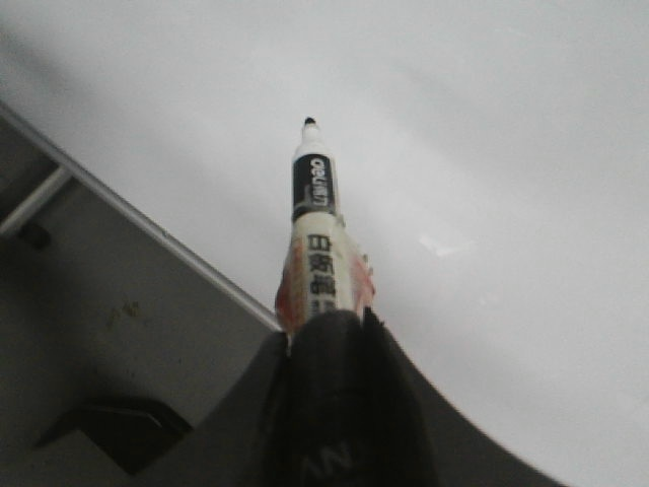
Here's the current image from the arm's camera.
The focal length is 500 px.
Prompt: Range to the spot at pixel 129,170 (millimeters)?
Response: It's roughly 449 mm from the lens.

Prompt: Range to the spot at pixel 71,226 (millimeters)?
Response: It's roughly 1256 mm from the lens.

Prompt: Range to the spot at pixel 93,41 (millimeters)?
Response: It's roughly 394 mm from the lens.

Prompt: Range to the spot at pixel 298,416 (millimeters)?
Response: It's roughly 80 mm from the lens.

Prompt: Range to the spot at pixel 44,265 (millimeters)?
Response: It's roughly 1220 mm from the lens.

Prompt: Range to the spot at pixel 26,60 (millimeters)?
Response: It's roughly 451 mm from the lens.

